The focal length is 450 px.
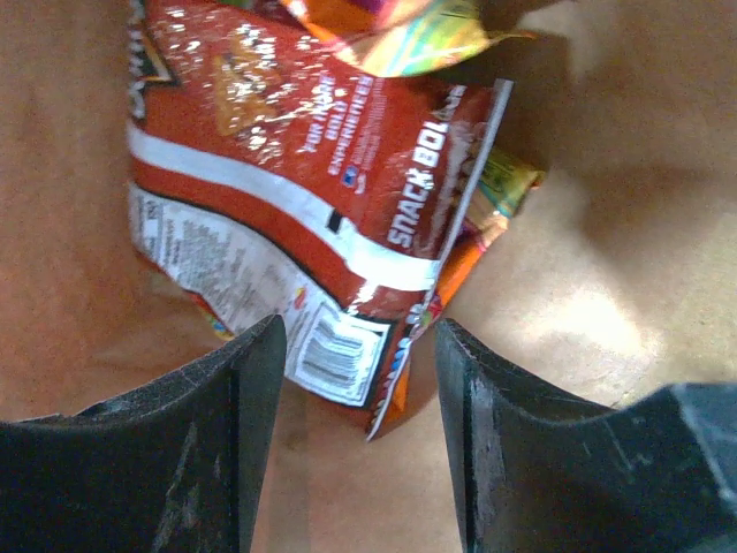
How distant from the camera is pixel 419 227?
0.175 m

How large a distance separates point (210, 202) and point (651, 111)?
0.215 metres

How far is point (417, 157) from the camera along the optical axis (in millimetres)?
169

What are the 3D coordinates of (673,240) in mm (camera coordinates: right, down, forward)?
(133, -15, 202)

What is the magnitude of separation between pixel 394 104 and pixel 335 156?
0.125 feet

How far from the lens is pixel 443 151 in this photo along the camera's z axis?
0.163m

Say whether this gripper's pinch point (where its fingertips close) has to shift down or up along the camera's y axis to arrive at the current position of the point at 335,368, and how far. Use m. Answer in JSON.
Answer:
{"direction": "down", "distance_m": 0.027}

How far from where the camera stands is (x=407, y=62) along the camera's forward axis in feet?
0.512

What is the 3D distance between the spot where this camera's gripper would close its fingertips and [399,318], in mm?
45

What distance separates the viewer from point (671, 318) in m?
0.208

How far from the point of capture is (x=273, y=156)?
0.215m

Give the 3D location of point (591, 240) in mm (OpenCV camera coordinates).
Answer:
(105, -16, 221)

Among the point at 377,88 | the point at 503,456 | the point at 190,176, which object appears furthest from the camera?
the point at 190,176

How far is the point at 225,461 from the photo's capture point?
0.303ft

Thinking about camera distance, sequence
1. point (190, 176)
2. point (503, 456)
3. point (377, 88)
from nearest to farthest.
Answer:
1. point (503, 456)
2. point (377, 88)
3. point (190, 176)

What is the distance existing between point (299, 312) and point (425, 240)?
3.02 inches

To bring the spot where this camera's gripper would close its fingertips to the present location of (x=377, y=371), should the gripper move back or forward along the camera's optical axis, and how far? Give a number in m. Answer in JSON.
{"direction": "forward", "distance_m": 0.058}

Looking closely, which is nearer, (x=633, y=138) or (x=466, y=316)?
(x=633, y=138)

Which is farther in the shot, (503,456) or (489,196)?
(489,196)

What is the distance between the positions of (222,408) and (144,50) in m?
0.188

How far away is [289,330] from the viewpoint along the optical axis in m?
0.222

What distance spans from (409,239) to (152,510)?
0.130m

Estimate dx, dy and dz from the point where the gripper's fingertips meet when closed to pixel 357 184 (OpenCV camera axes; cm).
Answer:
(-0.5, -5.4, 4.2)

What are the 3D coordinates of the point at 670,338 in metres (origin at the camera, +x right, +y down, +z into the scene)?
(0.137, 0.030, 0.210)

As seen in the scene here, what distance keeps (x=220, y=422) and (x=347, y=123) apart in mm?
143

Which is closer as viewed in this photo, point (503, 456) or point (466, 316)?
point (503, 456)

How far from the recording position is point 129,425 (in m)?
0.061
